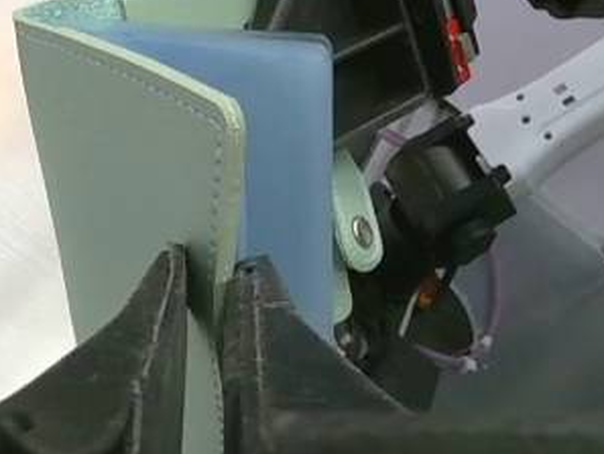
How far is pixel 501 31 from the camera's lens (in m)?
0.82

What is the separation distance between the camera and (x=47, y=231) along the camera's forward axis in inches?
19.83

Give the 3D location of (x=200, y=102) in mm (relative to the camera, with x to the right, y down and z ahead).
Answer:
(-16, -20, 124)

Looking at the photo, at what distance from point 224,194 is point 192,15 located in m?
0.09

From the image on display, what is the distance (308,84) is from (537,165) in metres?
0.41

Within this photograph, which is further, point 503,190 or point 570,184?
point 570,184

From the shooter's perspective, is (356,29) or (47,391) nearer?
(47,391)

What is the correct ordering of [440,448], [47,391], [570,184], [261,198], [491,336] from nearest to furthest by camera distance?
[440,448] → [47,391] → [261,198] → [491,336] → [570,184]

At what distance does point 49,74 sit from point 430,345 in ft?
1.72

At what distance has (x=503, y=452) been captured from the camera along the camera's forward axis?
33 millimetres

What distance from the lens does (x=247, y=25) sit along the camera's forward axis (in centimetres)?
21.5

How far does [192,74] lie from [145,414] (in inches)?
3.66

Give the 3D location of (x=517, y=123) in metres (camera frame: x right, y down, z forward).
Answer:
(0.147, -0.071, 0.548)

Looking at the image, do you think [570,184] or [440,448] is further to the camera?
[570,184]

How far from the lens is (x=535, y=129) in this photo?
21.31 inches

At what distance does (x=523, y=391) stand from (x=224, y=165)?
0.60m

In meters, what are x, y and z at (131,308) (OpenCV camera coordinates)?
(-0.023, 0.011, 0.109)

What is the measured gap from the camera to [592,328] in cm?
78.4

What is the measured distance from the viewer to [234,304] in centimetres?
11.4

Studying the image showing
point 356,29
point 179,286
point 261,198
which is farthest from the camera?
point 356,29

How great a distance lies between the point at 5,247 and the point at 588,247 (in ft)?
2.08

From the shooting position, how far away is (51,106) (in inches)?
6.41

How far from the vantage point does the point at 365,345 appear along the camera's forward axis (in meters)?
0.59
